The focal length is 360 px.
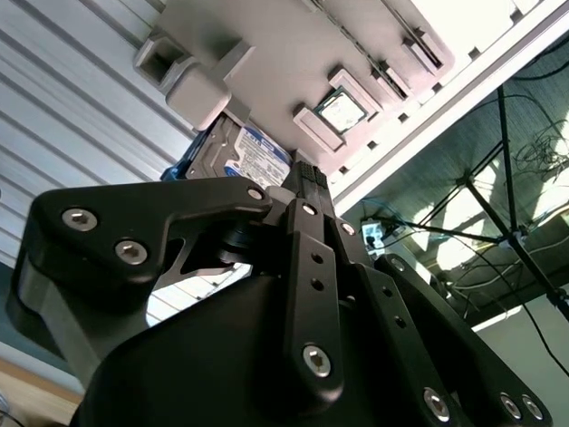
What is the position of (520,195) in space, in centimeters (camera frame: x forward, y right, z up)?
(133.0, 88.4, 6.8)

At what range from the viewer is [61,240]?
0.068 meters

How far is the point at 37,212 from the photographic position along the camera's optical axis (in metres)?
0.070

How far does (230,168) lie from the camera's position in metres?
0.266

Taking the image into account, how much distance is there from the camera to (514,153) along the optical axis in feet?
4.076

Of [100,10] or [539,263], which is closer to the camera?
[100,10]

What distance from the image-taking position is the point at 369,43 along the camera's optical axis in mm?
309

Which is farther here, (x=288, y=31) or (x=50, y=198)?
(x=288, y=31)

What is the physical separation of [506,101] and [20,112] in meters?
1.289

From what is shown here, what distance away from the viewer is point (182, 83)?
0.202m

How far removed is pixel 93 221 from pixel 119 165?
1.178 feet

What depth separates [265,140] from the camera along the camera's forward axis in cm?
34.1

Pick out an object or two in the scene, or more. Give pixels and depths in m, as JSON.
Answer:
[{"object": "disk", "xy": [242, 155], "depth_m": 0.292}]

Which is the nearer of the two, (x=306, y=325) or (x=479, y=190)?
(x=306, y=325)

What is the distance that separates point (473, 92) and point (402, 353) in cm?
33.6

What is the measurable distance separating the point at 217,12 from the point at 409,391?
0.324m

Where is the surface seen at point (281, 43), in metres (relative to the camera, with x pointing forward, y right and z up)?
(0.314, -0.003, 0.150)

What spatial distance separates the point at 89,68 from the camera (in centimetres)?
34.1
